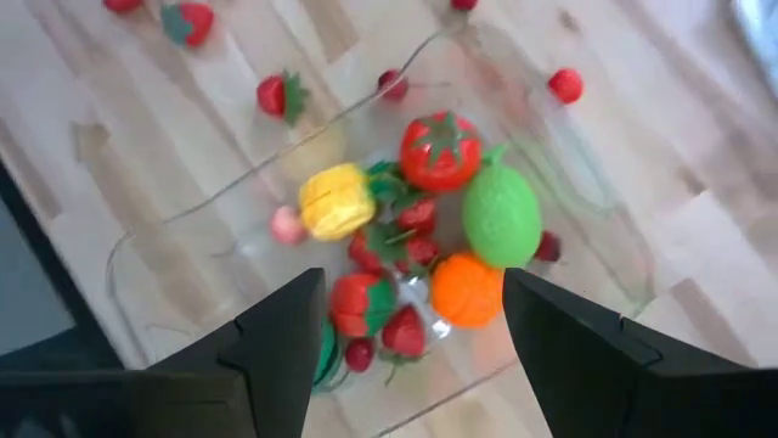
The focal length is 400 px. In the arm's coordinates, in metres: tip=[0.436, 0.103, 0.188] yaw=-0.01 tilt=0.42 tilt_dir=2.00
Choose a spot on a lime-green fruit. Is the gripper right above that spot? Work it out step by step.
Lime-green fruit: at (501, 217)
Going straight down, the gripper lands at: (448, 246)
Offset right in the image ≈ 0.034 m
Offset up in the image ≈ 0.021 m
Image right, in the arm's axes = (cos(yaw), sin(yaw)) = (cos(-0.01), sin(-0.01)) = (1.000, -0.010)
Image up, in the arm's axes = (-sin(yaw), cos(yaw)) = (0.010, 1.000)
Move = offset right × image right + offset up × image up = 0.034 × (1.000, -0.010) + 0.021 × (0.010, 1.000) = (0.034, 0.021) m
Target = tip + move = (0.436, 0.103) + (0.034, 0.021) = (0.470, 0.124) m
Length of the move = √(0.034² + 0.021²) = 0.040 m
Lined up (within 0.02 m)? 0.040 ≥ 0.02, so no
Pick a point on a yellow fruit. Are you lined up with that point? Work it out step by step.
Yellow fruit: at (334, 201)
Going straight down, the gripper lands at: (448, 246)
Offset right in the image ≈ -0.074 m
Offset up in the image ≈ 0.032 m
Image right, in the arm's axes = (cos(yaw), sin(yaw)) = (cos(-0.01), sin(-0.01)) = (1.000, -0.010)
Image up, in the arm's axes = (-sin(yaw), cos(yaw)) = (0.010, 1.000)
Move = offset right × image right + offset up × image up = -0.074 × (1.000, -0.010) + 0.032 × (0.010, 1.000) = (-0.074, 0.033) m
Target = tip + move = (0.436, 0.103) + (-0.074, 0.033) = (0.362, 0.136) m
Length of the move = √((-0.074)² + 0.033²) = 0.081 m
Lined up (within 0.02 m)? 0.081 ≥ 0.02, so no
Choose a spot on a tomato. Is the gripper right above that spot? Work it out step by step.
Tomato: at (440, 149)
Going straight down, the gripper lands at: (448, 246)
Offset right in the image ≈ -0.004 m
Offset up in the image ≈ 0.064 m
Image right, in the arm's axes = (cos(yaw), sin(yaw)) = (cos(-0.01), sin(-0.01)) = (1.000, -0.010)
Image up, in the arm's axes = (-sin(yaw), cos(yaw)) = (0.010, 1.000)
Move = offset right × image right + offset up × image up = -0.004 × (1.000, -0.010) + 0.064 × (0.010, 1.000) = (-0.003, 0.064) m
Target = tip + move = (0.436, 0.103) + (-0.003, 0.064) = (0.433, 0.167) m
Length of the move = √((-0.003)² + 0.064²) = 0.064 m
Lined up (within 0.02 m)? 0.064 ≥ 0.02, so no
